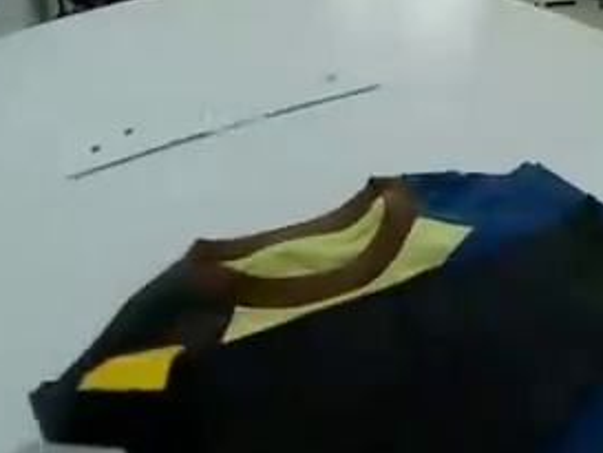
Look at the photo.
Q: Does the thin pale strip at x=224, y=122 lie beyond 82 centimetres of the camera? Answer yes or no.
A: no
Q: Say which is nearer to the lens: the garment at x=385, y=372 or the tabletop at x=56, y=241.
A: the garment
Q: How far is the point at x=495, y=230 from where the picture was taken? A rough figure will do. Say it as you would aloud.
A: twenty-five centimetres
Q: Of the two, the point at x=244, y=188 and the point at x=332, y=127, which one is farther back?
A: the point at x=332, y=127
Q: closest to cam between the point at x=127, y=173 and the point at x=451, y=188?
A: the point at x=451, y=188
Q: What's the distance from my viewpoint to the point at x=522, y=401? A rough figure will do. Say it as you would aloud.
A: seventeen centimetres
Q: How much distance separates the camera from the point at x=506, y=248? A rough figure will do. Say it as you would aloud.
A: twenty-four centimetres
Q: distance the tabletop at x=56, y=241 and the thin pale strip at x=224, y=122
A rough figure will do. Say it as you would aloud.
A: seventeen centimetres
